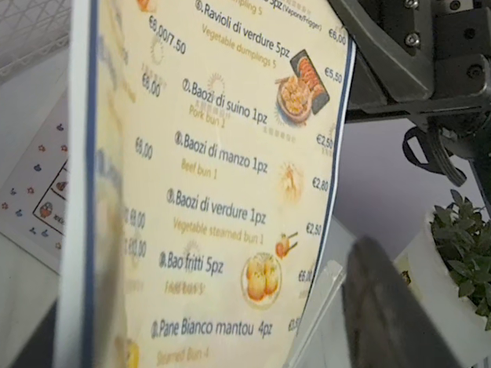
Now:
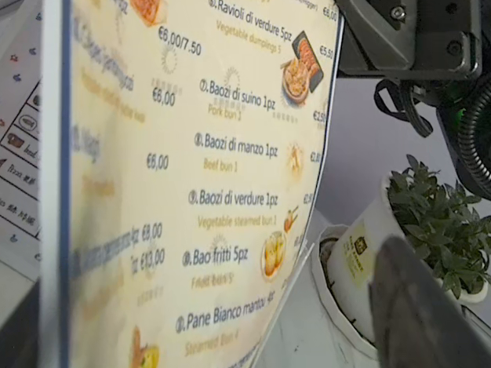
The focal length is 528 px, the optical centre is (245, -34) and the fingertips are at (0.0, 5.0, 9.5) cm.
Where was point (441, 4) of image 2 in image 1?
[459, 30]
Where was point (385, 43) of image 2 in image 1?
[399, 68]
